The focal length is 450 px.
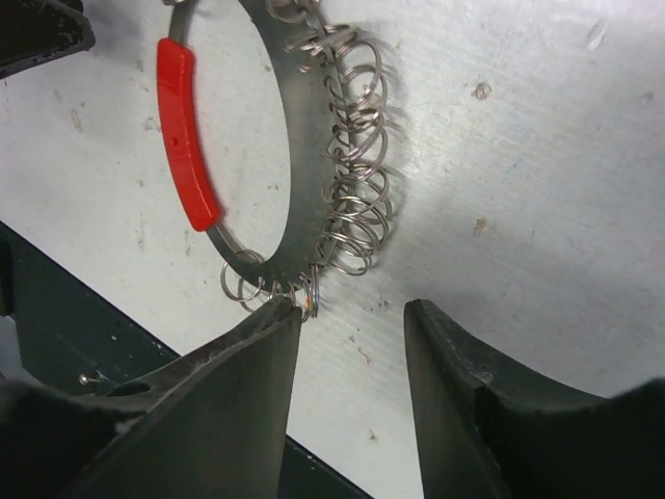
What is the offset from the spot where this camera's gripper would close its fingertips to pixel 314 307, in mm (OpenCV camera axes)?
(-13, 7, 50)

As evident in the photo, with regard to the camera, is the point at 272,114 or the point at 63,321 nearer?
the point at 272,114

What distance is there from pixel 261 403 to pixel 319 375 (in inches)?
4.99

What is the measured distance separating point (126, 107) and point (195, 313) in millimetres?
109

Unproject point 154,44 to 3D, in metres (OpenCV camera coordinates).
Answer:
(-0.076, -0.088, 0.197)

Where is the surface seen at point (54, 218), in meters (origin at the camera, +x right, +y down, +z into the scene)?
(-0.174, -0.019, 0.291)

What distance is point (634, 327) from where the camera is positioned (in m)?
0.133

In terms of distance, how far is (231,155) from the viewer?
195mm

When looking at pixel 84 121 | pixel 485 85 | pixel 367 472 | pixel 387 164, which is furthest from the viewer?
pixel 84 121

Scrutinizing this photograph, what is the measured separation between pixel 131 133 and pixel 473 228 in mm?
170

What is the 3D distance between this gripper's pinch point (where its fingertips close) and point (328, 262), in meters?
0.040

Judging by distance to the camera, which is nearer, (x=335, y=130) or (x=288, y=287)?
(x=335, y=130)

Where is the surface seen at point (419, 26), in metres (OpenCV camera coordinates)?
(0.027, -0.069, 0.137)

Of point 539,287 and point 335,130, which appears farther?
point 335,130

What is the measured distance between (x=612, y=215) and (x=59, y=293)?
1.093ft

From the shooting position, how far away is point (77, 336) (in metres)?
0.326

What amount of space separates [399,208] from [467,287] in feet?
0.122

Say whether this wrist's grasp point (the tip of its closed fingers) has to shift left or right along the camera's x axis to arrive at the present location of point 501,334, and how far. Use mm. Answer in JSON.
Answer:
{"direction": "right", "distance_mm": 54}

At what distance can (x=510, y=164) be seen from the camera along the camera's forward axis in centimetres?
13.6

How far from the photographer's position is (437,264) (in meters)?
0.161

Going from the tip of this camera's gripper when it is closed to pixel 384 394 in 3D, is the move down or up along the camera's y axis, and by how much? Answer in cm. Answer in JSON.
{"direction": "down", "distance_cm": 4.5}

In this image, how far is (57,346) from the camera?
34.5cm

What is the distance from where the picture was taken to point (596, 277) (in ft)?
0.439

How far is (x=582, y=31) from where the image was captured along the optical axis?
4.53 inches

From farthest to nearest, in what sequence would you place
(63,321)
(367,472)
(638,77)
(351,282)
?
(63,321) > (367,472) > (351,282) > (638,77)

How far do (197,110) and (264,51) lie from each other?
45 mm

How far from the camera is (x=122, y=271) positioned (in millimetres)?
271
